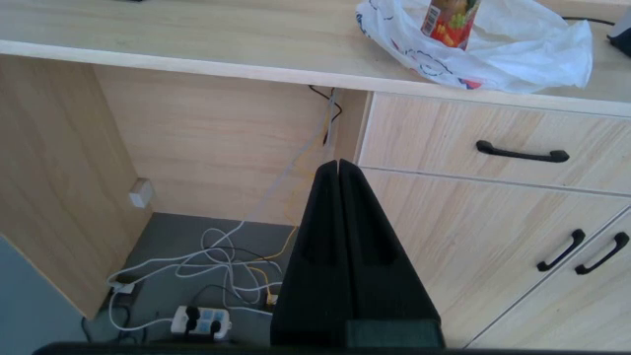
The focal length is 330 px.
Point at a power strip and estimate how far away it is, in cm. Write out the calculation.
Location: (202, 318)
Endpoints: (198, 334), (201, 308)
Apparent size = √((201 − 198)² + (334 − 308)²) = 26 px
Physical size ≈ 8.0 cm
Distance = focal length × physical size ÷ apparent size = 330 × 8.0 ÷ 26 = 101.5 cm
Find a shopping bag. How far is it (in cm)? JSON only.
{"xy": [513, 54], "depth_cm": 35.1}
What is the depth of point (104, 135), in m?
0.997
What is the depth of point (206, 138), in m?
1.070
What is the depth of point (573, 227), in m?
0.580
